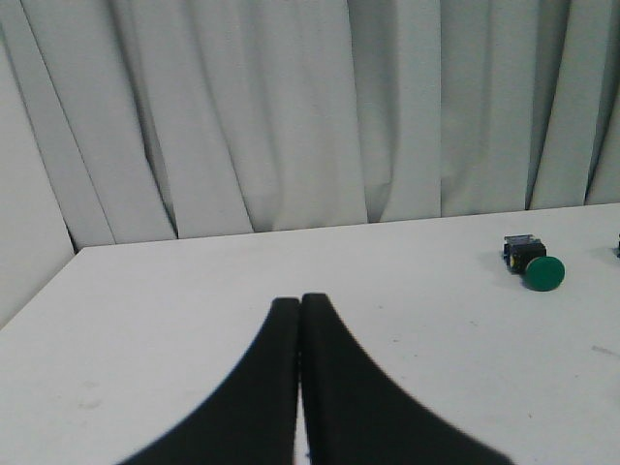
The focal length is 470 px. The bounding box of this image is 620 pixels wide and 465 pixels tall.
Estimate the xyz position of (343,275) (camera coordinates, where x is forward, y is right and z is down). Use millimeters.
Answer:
(568, 40, 77)

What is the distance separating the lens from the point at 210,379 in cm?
42.6

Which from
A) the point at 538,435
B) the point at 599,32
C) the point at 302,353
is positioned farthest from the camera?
the point at 599,32

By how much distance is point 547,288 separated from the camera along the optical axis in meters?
0.490

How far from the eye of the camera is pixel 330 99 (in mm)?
601

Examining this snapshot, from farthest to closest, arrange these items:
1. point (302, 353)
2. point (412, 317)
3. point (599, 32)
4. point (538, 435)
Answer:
point (599, 32) → point (412, 317) → point (538, 435) → point (302, 353)

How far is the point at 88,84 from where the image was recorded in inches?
23.50

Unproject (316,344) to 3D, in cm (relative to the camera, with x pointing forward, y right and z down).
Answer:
(9.1, 0.1, 2.5)

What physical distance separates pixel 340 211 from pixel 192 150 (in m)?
0.221

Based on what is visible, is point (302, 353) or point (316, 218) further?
point (316, 218)

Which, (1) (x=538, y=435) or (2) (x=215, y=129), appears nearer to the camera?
(1) (x=538, y=435)

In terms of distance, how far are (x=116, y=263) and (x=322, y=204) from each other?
294mm

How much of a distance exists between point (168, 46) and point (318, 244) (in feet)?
1.023

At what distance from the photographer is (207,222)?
684mm

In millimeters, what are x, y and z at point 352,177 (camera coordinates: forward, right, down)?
(652, 58, -46)

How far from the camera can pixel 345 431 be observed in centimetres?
6.4

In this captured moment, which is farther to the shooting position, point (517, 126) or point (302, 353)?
point (517, 126)

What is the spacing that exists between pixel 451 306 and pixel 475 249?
14.4cm

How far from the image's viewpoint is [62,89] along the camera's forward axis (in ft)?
1.968

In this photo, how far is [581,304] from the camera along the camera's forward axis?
18.86 inches

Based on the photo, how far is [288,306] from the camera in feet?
0.364

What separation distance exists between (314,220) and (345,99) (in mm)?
180

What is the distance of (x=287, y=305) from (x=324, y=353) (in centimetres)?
2.5
